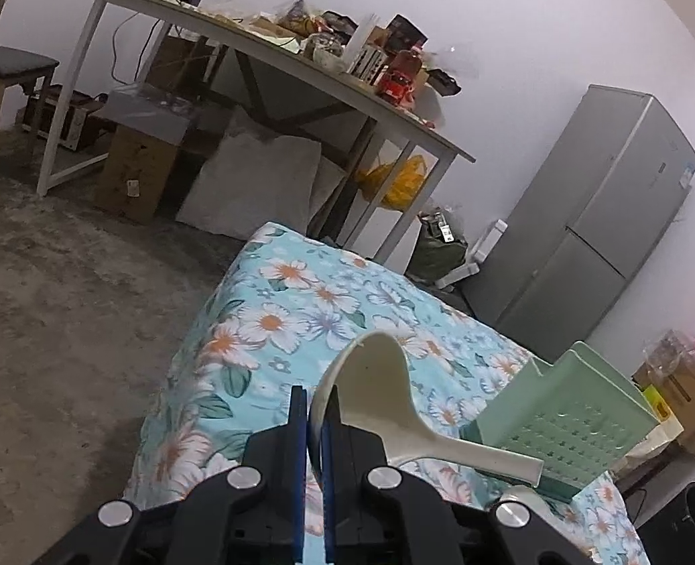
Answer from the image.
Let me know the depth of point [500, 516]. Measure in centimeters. 6.4 cm.
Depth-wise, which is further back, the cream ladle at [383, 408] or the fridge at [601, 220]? The fridge.
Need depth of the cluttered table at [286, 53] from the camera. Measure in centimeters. 90.1 cm.
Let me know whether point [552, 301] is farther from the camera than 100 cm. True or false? True.
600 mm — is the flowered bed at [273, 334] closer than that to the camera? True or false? True.
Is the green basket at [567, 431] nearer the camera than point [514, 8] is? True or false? True.
